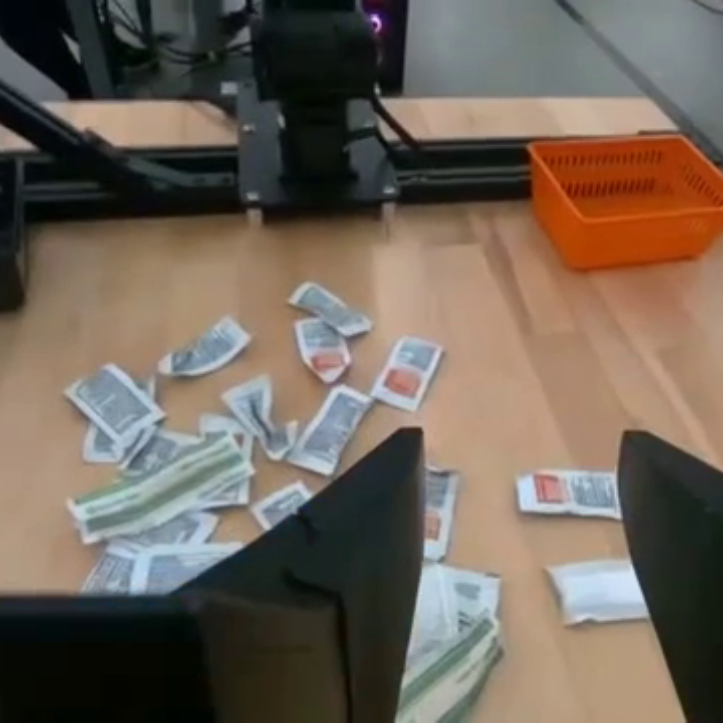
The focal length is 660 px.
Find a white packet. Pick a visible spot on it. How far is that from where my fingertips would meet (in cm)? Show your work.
Where the fingertips would meet: at (518, 472), depth: about 10.9 cm
White packet: at (599, 591), depth: about 33.8 cm
Forward = object depth - fingertip depth = 33.8 - 10.9 = 22.9 cm
Right of the fingertips: about 6.4 cm
Down from the fingertips: about 10.0 cm
Total distance = sqrt(forward^2 + right^2 + down^2) = sqrt(22.9^2 + 6.4^2 + 10.0^2) = 25.8 cm
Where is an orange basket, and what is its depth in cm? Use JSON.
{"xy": [611, 227], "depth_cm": 49.5}
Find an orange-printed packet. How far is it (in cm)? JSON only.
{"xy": [406, 374], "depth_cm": 42.3}
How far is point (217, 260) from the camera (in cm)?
48.6
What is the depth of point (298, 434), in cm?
38.2
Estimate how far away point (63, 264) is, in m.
0.464
